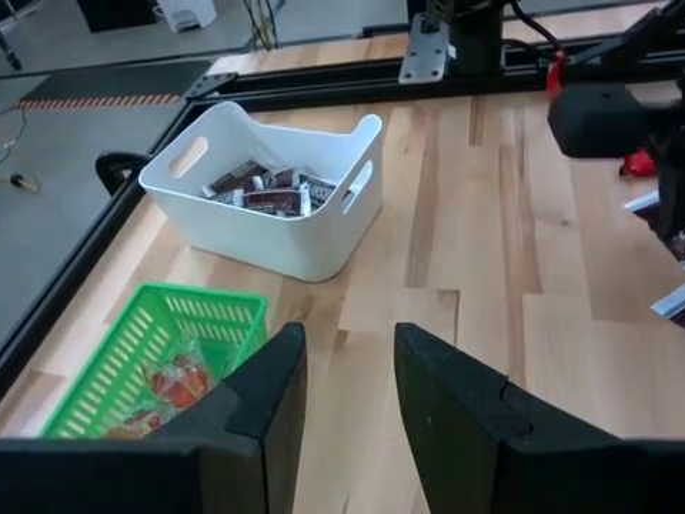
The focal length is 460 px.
the spot at column 82, row 199 depth (from camera): 214.4cm.
farther item, the spot at column 394, row 276 vs the spot at column 251, row 124: The spot at column 251, row 124.
the spot at column 104, row 44 depth: 361.8cm.
